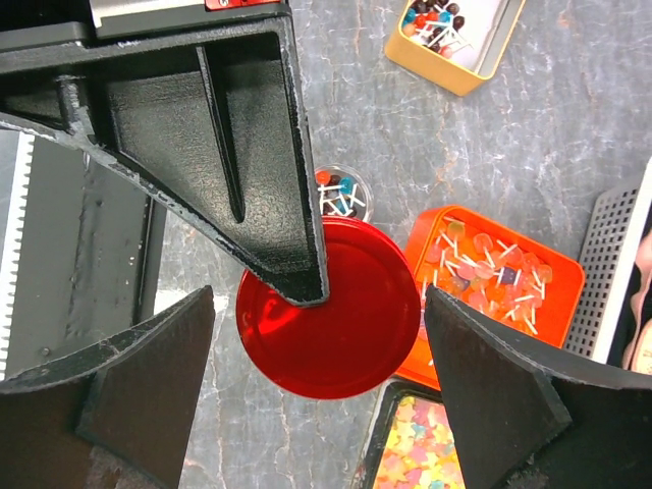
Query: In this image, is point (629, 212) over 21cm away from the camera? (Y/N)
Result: Y.
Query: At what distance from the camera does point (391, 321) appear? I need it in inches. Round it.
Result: Roughly 5in.
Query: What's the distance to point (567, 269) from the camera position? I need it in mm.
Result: Roughly 446mm.
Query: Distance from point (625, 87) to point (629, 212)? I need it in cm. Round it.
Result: Roughly 20cm.
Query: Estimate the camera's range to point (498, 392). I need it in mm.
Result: Roughly 90mm.
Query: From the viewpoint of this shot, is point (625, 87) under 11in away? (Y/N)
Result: N.
